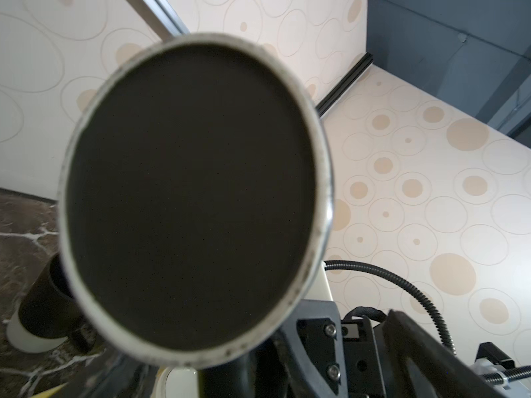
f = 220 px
Relative to the gripper, the black mug near (48, 319) is on the left.
The forward offset of the black mug near (48, 319) from the gripper's fingertips along the tool axis is 12 cm.
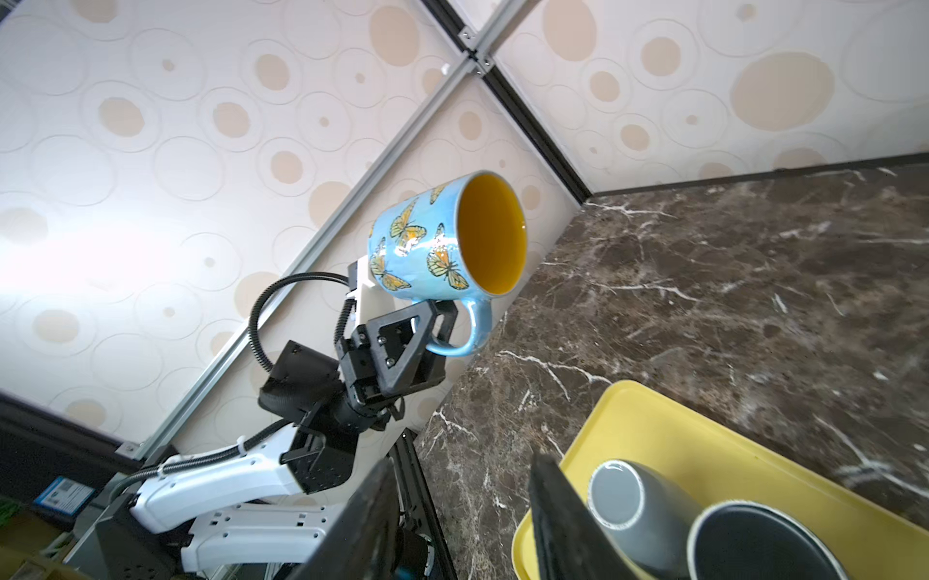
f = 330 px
Relative to the gripper, the plain grey mug near (643, 510) is on the right.
The forward offset of the plain grey mug near (643, 510) from the gripper's fingertips along the tool axis is 9 cm.
